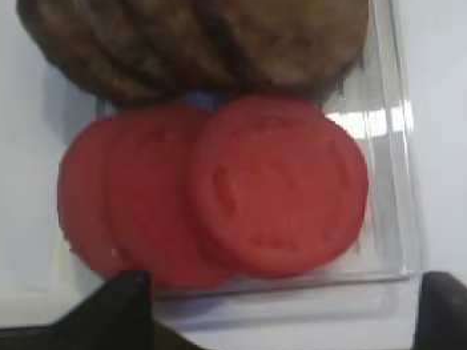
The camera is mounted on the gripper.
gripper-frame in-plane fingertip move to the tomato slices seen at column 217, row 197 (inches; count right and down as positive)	(-1.1, 1.4)
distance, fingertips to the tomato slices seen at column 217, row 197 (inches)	6.1
